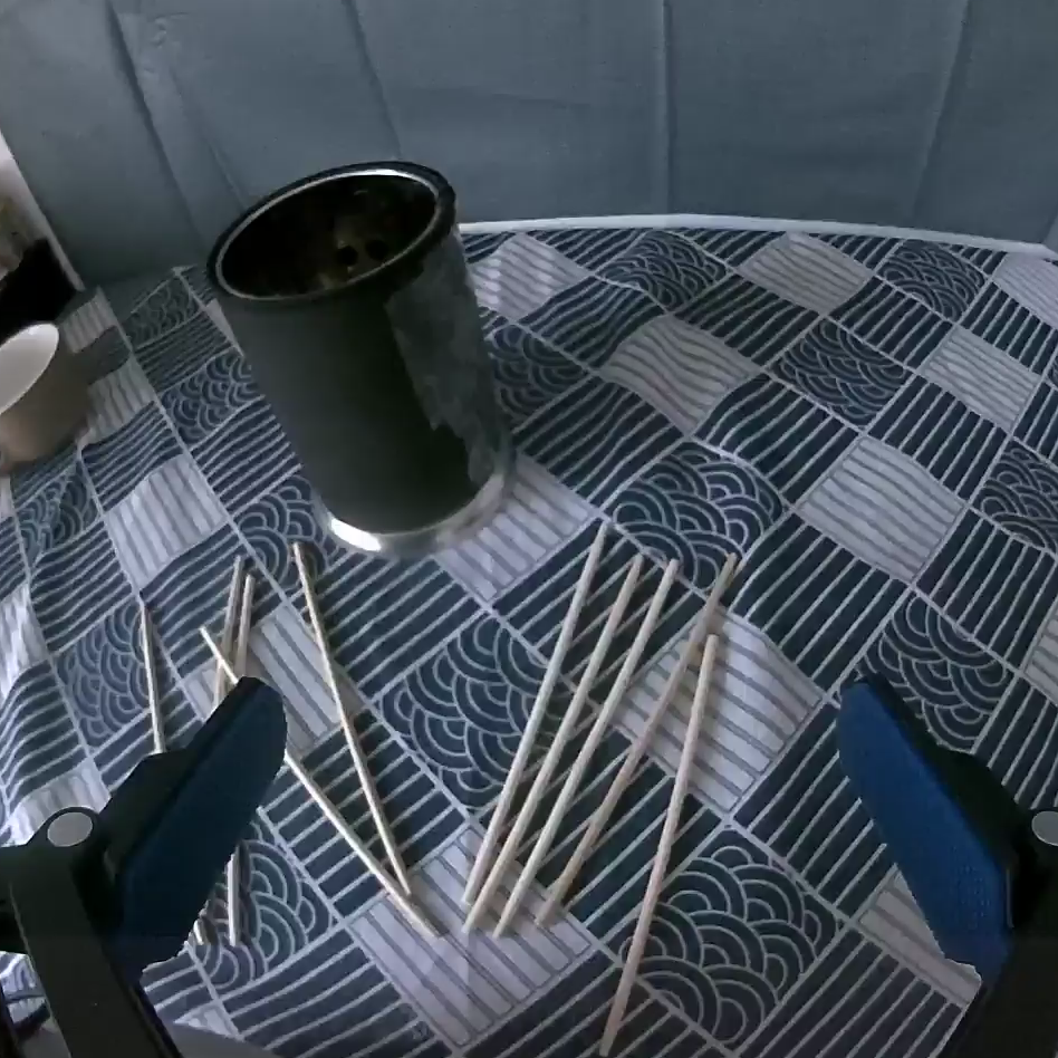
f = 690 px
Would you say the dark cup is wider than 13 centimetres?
Nope
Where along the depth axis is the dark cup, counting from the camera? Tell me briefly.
It's 24.4 centimetres away.
